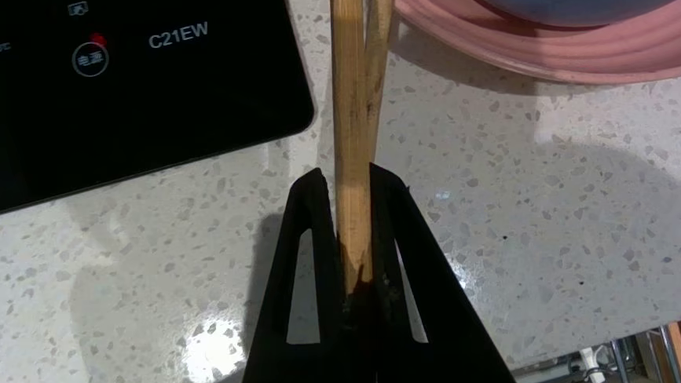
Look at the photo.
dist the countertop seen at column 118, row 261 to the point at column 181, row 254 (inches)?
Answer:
About 0.9 inches.
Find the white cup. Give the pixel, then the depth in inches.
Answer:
I'd need a view that shows the white cup, and this one doesn't.
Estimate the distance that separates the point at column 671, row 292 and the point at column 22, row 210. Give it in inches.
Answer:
About 9.2 inches.
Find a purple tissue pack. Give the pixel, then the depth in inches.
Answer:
No purple tissue pack in view, so I can't say.
